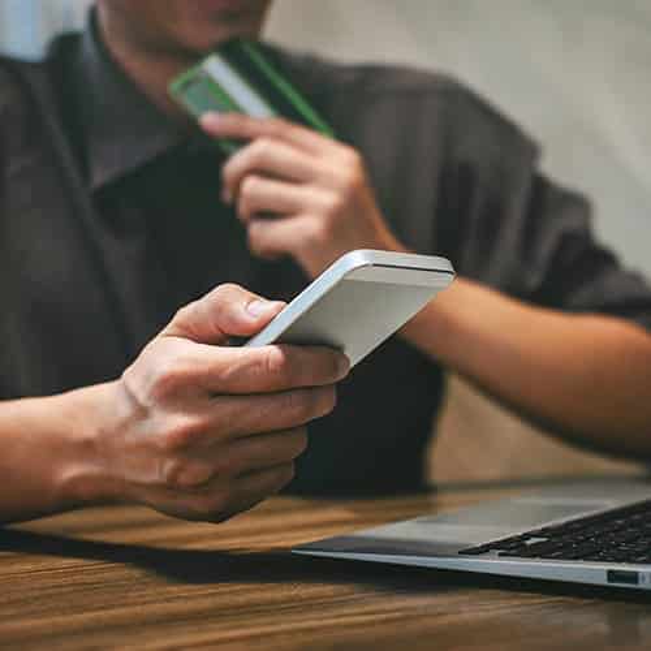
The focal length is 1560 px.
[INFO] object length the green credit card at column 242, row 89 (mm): 80
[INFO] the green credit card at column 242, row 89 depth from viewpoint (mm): 763
